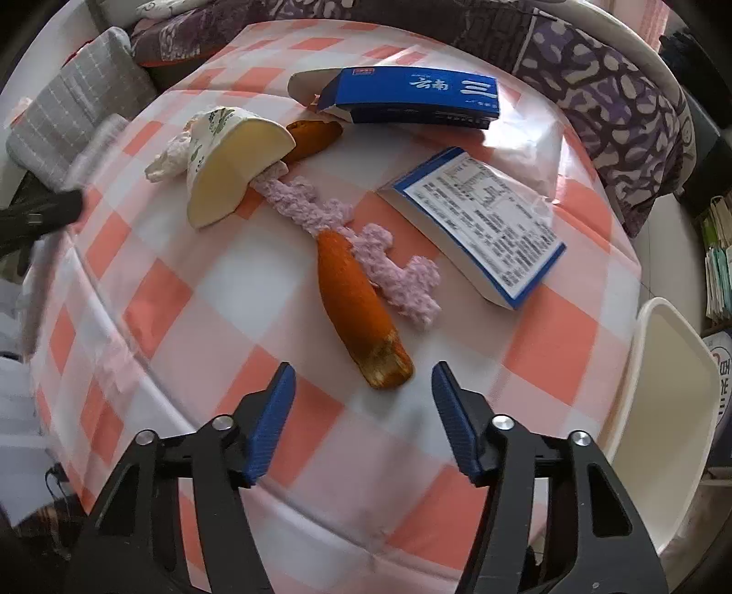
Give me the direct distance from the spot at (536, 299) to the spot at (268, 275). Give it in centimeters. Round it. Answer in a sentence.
Measured point to point, the spot at (536, 299) and the spot at (268, 275) are 15 cm apart.
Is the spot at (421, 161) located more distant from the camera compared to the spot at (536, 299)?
yes
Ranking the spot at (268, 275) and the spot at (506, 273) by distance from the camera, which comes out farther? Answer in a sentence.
Comparing the spot at (506, 273) and the spot at (268, 275), the more distant object is the spot at (268, 275).
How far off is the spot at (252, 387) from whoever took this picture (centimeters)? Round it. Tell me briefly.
The spot at (252, 387) sits 13 cm from the camera.
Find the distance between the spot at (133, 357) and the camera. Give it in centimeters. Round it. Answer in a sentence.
From where the picture was taken, the spot at (133, 357) is about 14 cm away.
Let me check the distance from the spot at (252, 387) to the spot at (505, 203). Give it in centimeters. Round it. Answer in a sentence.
A straight line from the spot at (252, 387) to the spot at (505, 203) would be 17 cm long.
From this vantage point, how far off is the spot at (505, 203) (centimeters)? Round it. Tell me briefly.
The camera depth at the spot at (505, 203) is 14 cm.
